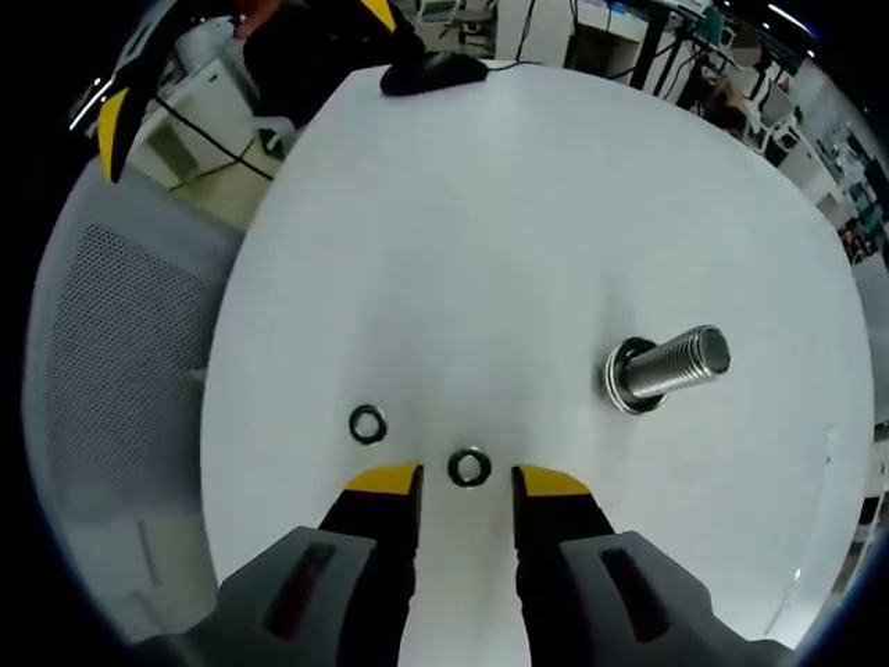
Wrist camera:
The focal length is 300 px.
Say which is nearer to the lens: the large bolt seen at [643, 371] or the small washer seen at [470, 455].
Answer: I'd say the large bolt.
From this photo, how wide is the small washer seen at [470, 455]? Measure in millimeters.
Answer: 19mm
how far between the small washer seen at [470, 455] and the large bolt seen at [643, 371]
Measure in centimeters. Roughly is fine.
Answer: They're about 8cm apart.
